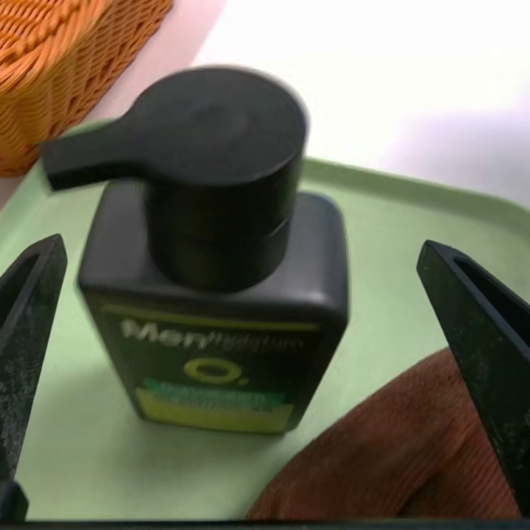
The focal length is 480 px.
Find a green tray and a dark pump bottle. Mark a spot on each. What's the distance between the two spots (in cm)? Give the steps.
Green tray: pixel (111, 466), depth ≈ 18.0 cm
Dark pump bottle: pixel (213, 280), depth ≈ 10.0 cm
Difference across the image ≈ 8.1 cm
Depth difference = 18.0 - 10.0 = 8.0 cm
Total distance = sqrt(difference across the image^2 + depth difference^2) = sqrt(8.1^2 + 8.0^2) = 11.4 cm
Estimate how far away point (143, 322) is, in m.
0.11
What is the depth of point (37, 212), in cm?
25.3
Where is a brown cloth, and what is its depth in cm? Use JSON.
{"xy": [402, 462], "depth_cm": 12.0}
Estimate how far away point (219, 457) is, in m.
0.18
